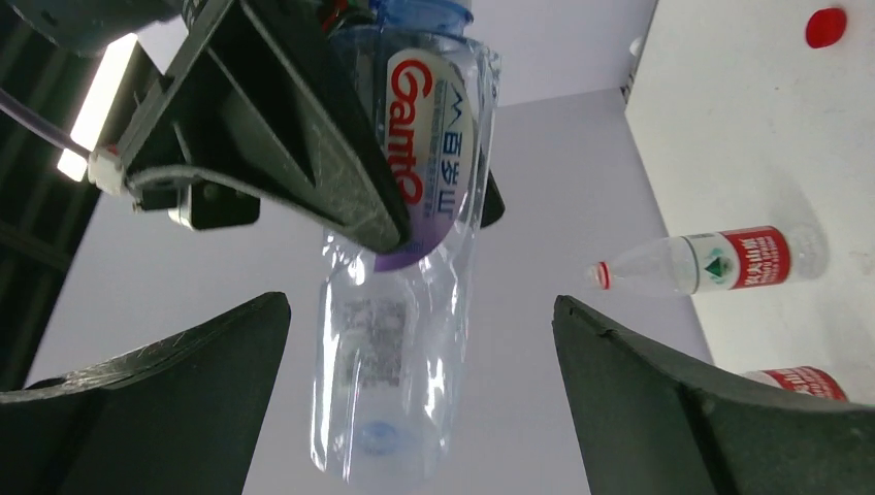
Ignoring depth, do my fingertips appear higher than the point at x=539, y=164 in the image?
No.
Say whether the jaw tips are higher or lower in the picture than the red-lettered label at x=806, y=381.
The jaw tips are higher in the picture.
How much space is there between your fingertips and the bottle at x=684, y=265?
Roughly 40.2 cm.
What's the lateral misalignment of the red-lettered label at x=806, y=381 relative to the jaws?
33.8 cm right, more or less.
